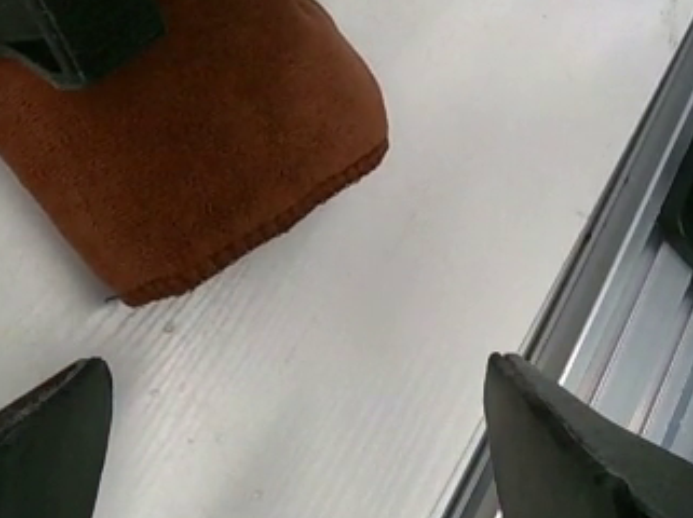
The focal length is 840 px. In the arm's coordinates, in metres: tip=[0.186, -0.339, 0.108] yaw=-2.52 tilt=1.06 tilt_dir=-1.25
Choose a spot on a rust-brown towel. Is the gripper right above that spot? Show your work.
Rust-brown towel: at (171, 167)
Spot straight below the gripper: (143, 360)
Error right in the picture ≈ -0.005 m (as if seen from straight overhead; perspective puts the point's pixel right of the landing spot)
Error up in the picture ≈ 0.048 m
Picture right, in the arm's axes = (cos(yaw), sin(yaw)) = (cos(-2.52), sin(-2.52)) = (-0.813, -0.582)
Picture up, in the arm's axes = (-sin(yaw), cos(yaw)) = (0.582, -0.813)
Move = error right × picture right + error up × picture up = -0.005 × (-0.813, -0.582) + 0.048 × (0.582, -0.813) = (0.032, -0.036) m
New position = tip + move = (0.186, -0.339) + (0.032, -0.036) = (0.218, -0.375) m
Length of the move = √(0.032² + (-0.036)²) = 0.048 m
Lined up (within 0.02 m)? 0.048 ≥ 0.02, so no
